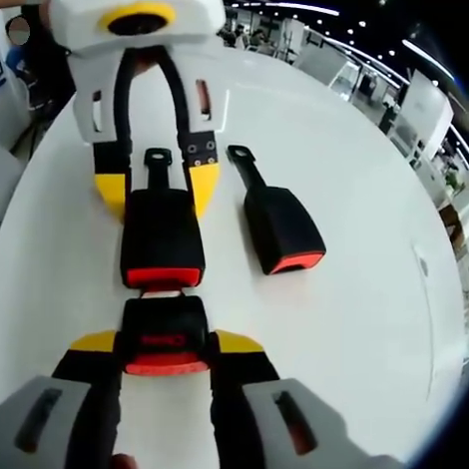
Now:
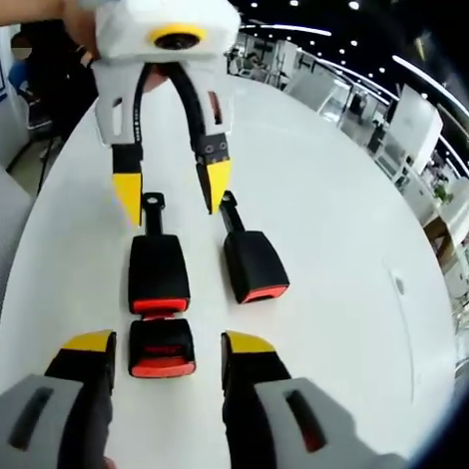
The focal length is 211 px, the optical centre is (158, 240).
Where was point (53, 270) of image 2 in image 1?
[39, 240]
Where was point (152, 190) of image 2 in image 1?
[157, 146]
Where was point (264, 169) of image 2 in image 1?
[281, 129]
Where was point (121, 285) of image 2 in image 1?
[117, 253]
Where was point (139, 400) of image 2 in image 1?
[139, 400]
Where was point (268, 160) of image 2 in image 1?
[284, 121]
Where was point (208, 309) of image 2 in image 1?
[228, 281]
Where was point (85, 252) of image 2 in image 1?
[76, 217]
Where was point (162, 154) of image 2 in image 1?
[167, 112]
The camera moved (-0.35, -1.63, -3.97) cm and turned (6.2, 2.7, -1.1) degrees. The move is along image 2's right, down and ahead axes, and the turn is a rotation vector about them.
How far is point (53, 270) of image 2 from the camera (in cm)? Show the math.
In image 1: (39, 240)
Lens distortion: too large to triangulate
Estimated depth ≈ 20.1 cm
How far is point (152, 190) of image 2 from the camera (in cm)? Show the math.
In image 1: (157, 146)
Lens distortion: too large to triangulate
Estimated depth ≈ 27.5 cm
